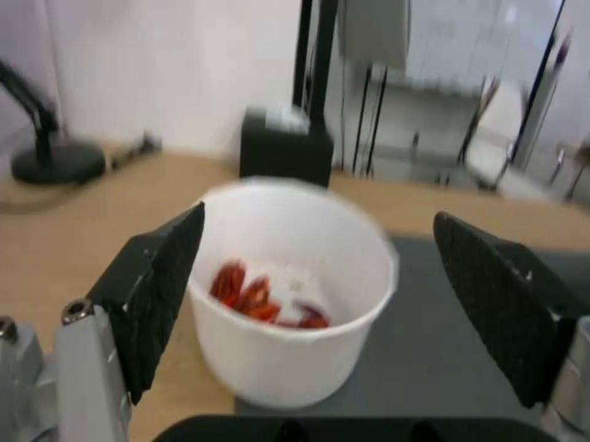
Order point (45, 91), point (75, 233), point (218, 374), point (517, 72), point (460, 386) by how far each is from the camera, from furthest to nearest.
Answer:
point (517, 72) → point (45, 91) → point (75, 233) → point (460, 386) → point (218, 374)

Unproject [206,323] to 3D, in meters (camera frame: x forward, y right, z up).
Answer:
(0.255, -0.076, -0.065)

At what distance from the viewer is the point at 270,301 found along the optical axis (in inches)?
15.38

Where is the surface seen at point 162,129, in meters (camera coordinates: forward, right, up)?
(0.720, -0.319, 0.169)

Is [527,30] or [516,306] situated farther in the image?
[527,30]

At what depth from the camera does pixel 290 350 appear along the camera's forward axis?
0.233m

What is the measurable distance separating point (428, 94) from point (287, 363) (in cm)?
326.2

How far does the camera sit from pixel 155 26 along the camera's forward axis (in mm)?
646

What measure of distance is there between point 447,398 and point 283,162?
439mm

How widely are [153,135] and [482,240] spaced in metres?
0.763

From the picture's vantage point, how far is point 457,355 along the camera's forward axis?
37.0cm

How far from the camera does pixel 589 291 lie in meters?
0.538

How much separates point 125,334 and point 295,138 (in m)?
0.576

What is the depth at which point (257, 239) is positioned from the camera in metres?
0.405

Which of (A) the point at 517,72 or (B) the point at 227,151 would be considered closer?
(B) the point at 227,151

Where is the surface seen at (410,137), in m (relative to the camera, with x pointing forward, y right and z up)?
(3.158, 1.234, 0.671)

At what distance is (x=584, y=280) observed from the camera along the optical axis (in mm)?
561

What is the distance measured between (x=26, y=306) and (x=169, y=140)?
0.456 metres

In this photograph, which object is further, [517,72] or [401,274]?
[517,72]

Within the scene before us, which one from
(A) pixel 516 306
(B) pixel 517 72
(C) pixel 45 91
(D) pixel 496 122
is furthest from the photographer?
(B) pixel 517 72

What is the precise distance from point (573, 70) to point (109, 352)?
3966 mm

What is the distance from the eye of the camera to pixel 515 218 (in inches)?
29.53

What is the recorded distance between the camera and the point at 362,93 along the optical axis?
2.927 metres
